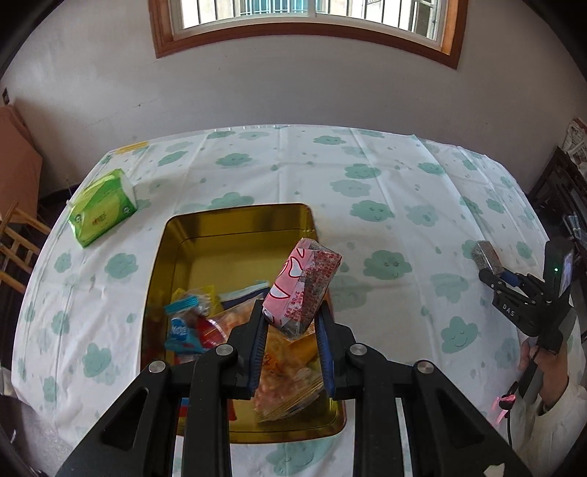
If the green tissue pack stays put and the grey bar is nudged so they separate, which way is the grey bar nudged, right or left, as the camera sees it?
right
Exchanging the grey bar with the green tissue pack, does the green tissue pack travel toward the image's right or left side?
right
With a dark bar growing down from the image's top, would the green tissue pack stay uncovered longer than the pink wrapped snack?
no
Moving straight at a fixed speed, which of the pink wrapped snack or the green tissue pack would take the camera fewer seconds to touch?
the pink wrapped snack
